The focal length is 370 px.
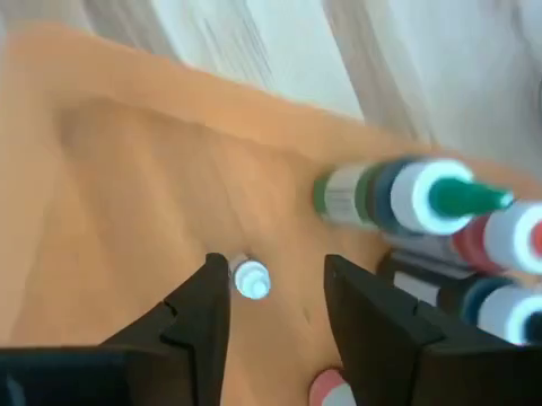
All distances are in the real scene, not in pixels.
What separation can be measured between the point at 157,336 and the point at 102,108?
17.2cm

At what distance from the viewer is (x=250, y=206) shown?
217 mm

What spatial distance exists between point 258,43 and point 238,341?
177 millimetres

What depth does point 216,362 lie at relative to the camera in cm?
8.0

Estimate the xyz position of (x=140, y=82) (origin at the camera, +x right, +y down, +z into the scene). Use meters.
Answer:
(-0.073, -0.068, 0.201)

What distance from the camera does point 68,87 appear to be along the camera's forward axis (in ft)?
0.629

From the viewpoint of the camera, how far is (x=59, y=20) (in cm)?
19.0

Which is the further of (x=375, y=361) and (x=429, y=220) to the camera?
(x=429, y=220)

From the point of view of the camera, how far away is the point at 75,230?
194mm

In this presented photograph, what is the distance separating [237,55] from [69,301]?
0.557 ft

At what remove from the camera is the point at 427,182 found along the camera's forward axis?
0.136m

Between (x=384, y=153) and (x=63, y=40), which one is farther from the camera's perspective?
(x=384, y=153)

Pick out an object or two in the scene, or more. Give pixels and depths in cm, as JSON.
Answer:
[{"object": "white cap", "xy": [251, 280], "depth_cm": 17.9}]

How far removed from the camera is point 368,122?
0.233 metres

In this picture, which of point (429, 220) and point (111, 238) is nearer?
point (429, 220)

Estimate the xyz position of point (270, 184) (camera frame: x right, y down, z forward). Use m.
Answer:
(-0.001, -0.011, 0.220)

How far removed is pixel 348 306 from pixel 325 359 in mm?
161

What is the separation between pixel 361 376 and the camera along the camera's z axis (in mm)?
82
